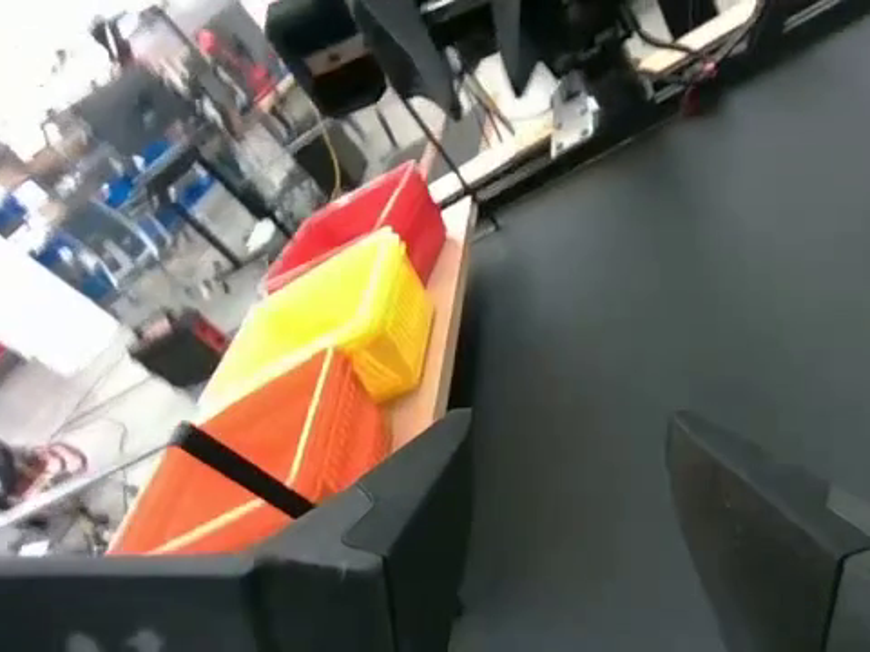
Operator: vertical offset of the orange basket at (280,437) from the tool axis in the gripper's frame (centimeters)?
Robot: 14.9 centimeters down
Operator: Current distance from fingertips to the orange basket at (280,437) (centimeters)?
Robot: 34.2 centimeters
